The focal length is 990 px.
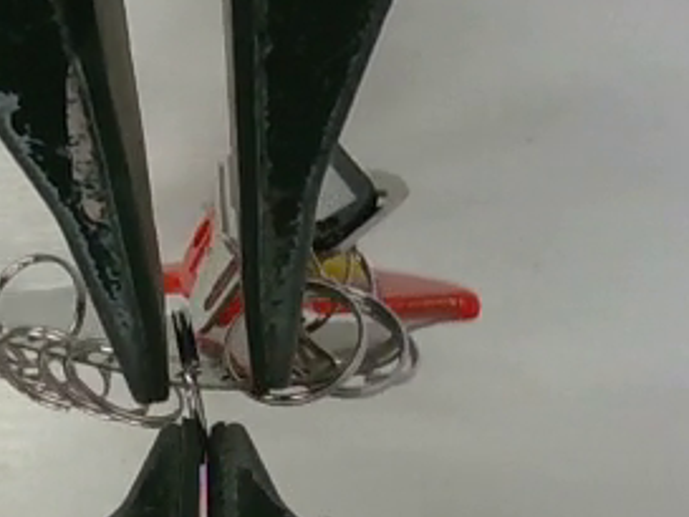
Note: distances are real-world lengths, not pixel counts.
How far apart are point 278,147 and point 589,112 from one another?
0.716 feet

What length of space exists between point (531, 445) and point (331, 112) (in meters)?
0.232

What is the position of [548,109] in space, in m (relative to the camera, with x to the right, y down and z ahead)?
(0.059, -0.043, 0.302)

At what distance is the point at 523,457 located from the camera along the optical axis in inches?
12.35

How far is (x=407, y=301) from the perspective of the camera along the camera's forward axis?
30.0cm

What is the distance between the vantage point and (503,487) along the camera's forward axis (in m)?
0.314

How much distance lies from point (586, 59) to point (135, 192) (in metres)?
0.220

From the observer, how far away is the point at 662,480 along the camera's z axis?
32.2cm

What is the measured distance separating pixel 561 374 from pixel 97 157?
0.769ft

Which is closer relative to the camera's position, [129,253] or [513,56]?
[129,253]

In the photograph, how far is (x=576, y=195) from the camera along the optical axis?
1.007ft

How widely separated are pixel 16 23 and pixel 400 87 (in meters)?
0.214

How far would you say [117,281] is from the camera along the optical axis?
11.5 centimetres

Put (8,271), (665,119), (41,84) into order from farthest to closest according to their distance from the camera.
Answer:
(665,119) → (8,271) → (41,84)

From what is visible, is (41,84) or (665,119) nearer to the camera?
(41,84)

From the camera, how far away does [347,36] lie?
0.094 metres

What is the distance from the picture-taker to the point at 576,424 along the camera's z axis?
315 millimetres

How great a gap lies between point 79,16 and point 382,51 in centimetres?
20.9

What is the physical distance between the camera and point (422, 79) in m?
0.296

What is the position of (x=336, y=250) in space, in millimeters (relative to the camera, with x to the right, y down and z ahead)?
(-3, -2, 293)

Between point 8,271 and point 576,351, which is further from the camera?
point 576,351

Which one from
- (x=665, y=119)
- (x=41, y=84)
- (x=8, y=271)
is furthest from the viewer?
(x=665, y=119)

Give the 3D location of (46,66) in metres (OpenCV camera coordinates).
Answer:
(-0.028, -0.018, 0.092)
